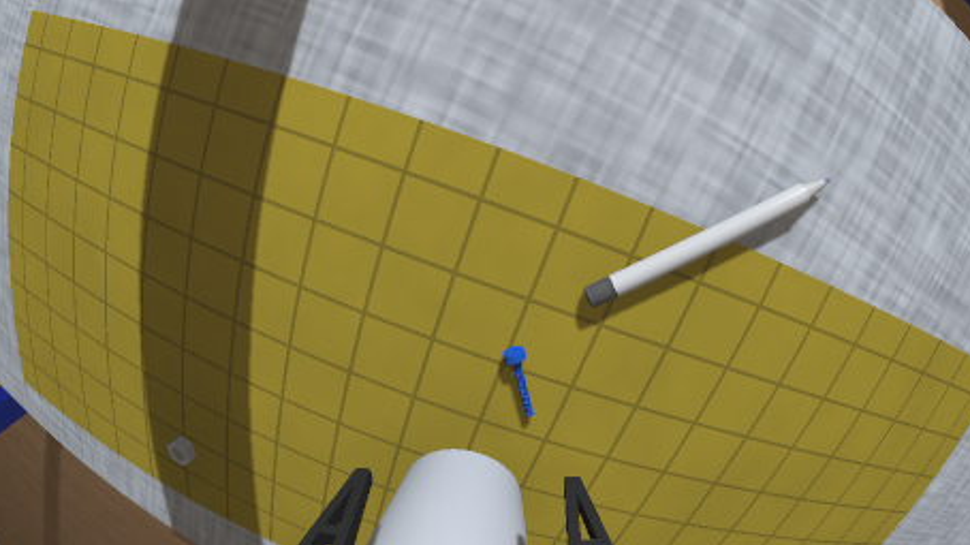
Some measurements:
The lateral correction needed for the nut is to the left.
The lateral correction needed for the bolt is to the right.
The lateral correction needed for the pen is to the right.
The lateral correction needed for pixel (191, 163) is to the left.
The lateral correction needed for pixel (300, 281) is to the left.
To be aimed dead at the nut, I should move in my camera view down.
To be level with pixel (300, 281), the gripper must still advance 8.6 centimetres.
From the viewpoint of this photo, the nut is 22.5 centimetres away.
